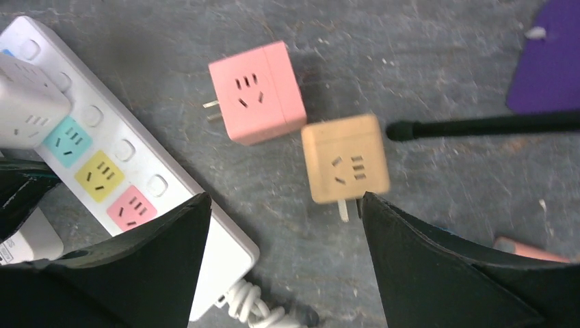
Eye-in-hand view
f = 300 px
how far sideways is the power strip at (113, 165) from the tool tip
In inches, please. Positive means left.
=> +5.8
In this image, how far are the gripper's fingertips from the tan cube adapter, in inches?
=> 3.0
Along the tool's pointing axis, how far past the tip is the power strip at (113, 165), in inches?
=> 3.0
